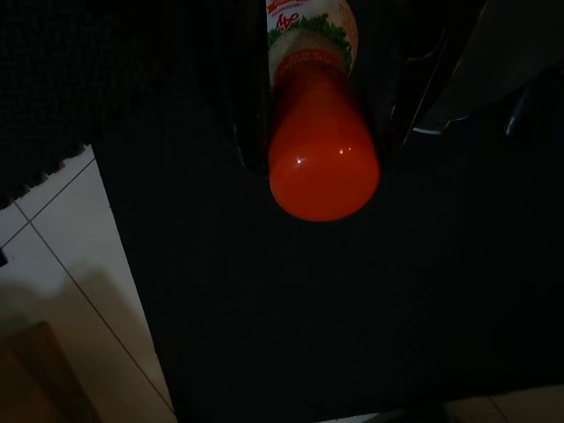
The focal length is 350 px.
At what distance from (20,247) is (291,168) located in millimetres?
914

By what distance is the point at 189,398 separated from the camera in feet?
2.52

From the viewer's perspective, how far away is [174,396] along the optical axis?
774 millimetres

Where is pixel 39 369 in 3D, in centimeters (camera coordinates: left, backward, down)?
(52.6, -75.5, 33.0)

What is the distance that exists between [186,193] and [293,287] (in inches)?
11.04

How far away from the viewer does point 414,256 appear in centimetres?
64.9

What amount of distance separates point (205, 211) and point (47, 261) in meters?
0.39

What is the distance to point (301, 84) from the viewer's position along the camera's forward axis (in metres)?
0.09

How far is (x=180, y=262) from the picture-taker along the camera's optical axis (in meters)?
0.72

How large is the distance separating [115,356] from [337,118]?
2.882 feet

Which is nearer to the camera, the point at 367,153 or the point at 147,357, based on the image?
the point at 367,153

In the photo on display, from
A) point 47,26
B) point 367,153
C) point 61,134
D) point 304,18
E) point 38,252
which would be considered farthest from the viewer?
point 38,252

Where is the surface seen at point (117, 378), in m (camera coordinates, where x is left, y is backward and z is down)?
(0.374, -0.794, 0.366)

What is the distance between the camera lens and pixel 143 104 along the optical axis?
668mm

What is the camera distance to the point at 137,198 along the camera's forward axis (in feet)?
2.32

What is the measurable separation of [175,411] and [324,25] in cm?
87.1

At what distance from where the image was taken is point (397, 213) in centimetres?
64.3

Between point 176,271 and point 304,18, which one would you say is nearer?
point 304,18

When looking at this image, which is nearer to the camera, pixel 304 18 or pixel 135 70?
pixel 304 18

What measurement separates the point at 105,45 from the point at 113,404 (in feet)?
2.48

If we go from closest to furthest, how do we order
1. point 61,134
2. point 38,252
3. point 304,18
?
1. point 304,18
2. point 61,134
3. point 38,252

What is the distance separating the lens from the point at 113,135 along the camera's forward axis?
2.264 ft

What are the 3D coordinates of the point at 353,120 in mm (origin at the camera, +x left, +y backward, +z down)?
(-15, -74, -21)
